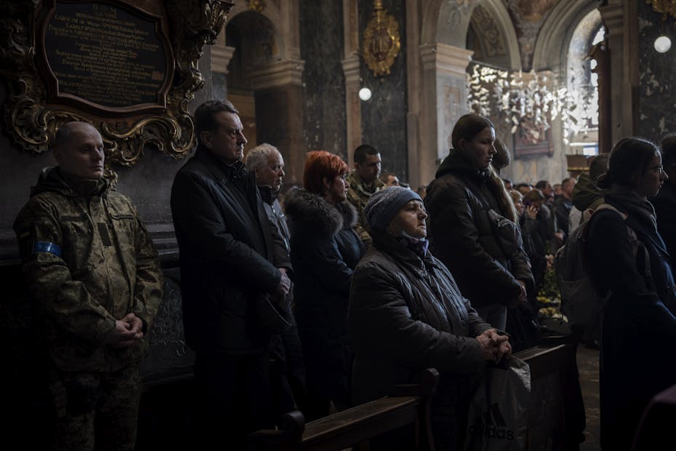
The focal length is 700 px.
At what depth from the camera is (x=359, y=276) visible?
2.64 meters

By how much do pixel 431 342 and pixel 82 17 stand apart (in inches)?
94.2

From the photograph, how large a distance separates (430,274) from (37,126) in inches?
79.0

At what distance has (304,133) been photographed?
14.2 meters

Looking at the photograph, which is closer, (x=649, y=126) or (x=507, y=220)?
(x=507, y=220)

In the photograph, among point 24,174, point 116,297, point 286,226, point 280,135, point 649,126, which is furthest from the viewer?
point 280,135

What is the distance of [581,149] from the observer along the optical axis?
2014 centimetres

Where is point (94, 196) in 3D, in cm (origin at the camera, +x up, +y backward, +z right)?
(12, -287, -99)

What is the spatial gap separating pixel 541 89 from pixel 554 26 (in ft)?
5.99

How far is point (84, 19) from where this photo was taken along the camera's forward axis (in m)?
3.53

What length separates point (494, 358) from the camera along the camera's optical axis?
2561 millimetres

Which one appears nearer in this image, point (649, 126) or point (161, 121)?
point (161, 121)

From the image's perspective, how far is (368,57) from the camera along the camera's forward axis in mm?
13320

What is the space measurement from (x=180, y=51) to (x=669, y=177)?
8.95 feet

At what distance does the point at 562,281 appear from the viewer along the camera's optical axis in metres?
3.31

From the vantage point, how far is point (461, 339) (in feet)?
8.41

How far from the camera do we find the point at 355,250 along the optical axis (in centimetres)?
392

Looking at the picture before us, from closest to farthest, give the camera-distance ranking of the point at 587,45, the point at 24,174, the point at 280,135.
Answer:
1. the point at 24,174
2. the point at 280,135
3. the point at 587,45

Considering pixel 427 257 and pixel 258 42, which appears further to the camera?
pixel 258 42

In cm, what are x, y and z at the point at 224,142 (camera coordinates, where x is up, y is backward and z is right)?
(38, -319, -51)

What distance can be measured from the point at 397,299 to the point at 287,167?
457 inches

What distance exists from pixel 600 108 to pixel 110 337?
9.43m

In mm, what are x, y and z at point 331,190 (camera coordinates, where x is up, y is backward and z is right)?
(197, -3926, -39)
